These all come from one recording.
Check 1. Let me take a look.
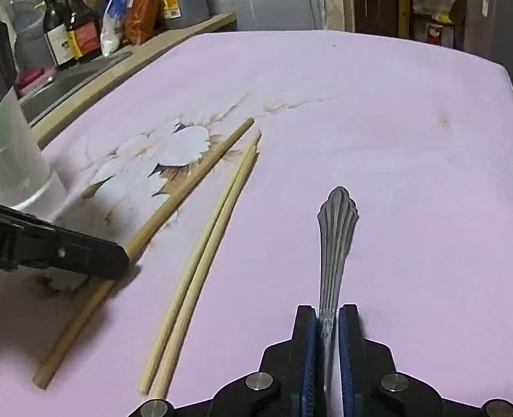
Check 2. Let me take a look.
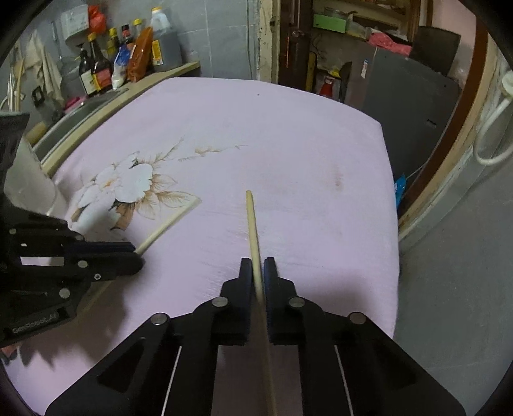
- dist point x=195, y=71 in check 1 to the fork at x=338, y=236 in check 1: 31.0 centimeters
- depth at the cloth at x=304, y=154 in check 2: 18.7 centimeters
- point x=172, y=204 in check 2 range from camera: 15.6 centimeters
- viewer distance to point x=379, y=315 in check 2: 9.8 centimeters
